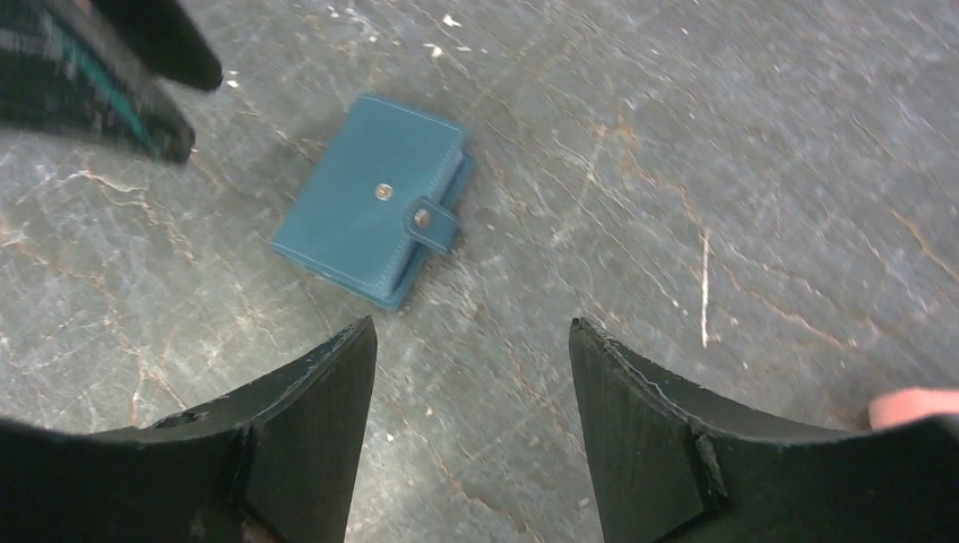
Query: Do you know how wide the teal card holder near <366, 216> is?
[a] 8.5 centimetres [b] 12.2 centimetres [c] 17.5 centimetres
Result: a
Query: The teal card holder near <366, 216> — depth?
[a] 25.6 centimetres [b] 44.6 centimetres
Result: a
